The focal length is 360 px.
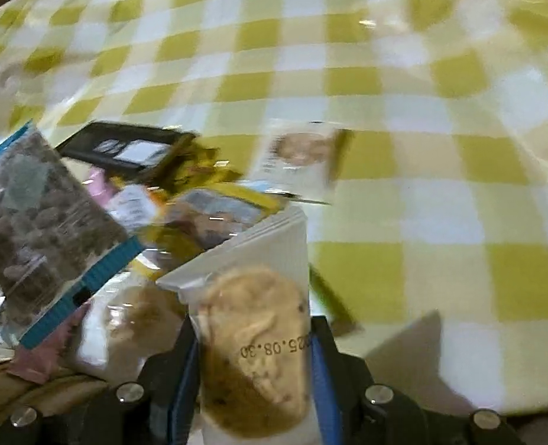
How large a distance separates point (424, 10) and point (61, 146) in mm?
415

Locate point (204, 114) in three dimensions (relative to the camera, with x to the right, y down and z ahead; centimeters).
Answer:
(-6.7, -10.5, 33.9)

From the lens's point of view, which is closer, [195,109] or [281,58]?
[195,109]

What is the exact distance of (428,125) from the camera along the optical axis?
0.926ft

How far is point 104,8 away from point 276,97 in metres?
0.396

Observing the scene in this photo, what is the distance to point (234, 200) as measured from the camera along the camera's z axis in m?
0.231

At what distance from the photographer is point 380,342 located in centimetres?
18.4

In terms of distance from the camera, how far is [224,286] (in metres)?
0.115

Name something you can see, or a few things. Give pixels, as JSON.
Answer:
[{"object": "clear cookie packet", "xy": [258, 338]}]

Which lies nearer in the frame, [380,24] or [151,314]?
[151,314]

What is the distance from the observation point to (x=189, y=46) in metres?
0.435

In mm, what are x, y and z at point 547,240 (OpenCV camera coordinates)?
(189, 10, 198)

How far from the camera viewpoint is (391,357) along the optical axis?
0.583 ft

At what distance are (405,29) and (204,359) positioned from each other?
1.324ft

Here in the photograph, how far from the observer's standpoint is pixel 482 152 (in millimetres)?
255

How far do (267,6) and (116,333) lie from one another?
0.429 m

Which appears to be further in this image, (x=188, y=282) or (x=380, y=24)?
(x=380, y=24)

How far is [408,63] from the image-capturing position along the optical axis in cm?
34.1
